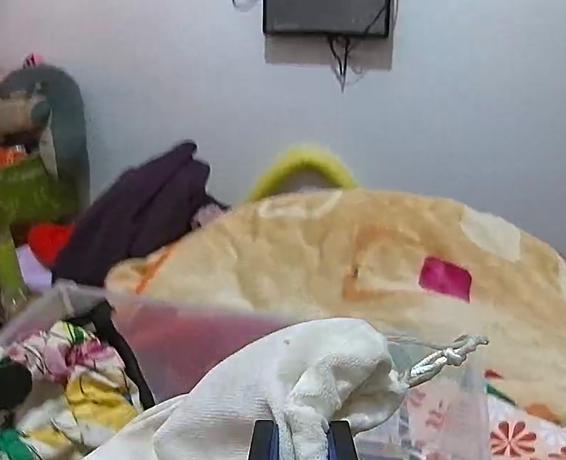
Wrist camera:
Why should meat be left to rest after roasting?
Resting lets the juices settle back into the meat, so fewer run out when it is cut.

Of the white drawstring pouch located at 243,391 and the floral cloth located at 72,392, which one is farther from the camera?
the floral cloth

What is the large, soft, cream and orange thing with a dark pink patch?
A blanket

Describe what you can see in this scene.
A gripper is at a white cloth item with a cord, in front of a clear plastic bin with colorful patterned fabric on its left. Behind it are a large cream and orange blanket and a dark purple cloth. A dark box-shaped device is mounted on the pale wall at the back.

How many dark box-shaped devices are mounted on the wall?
There is one.

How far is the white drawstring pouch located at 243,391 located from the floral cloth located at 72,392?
roughly 89 millimeters

